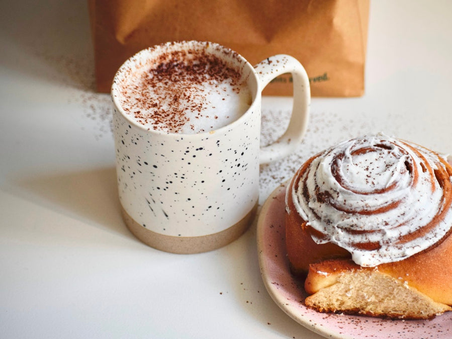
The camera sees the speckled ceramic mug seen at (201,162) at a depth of 52.8 cm.
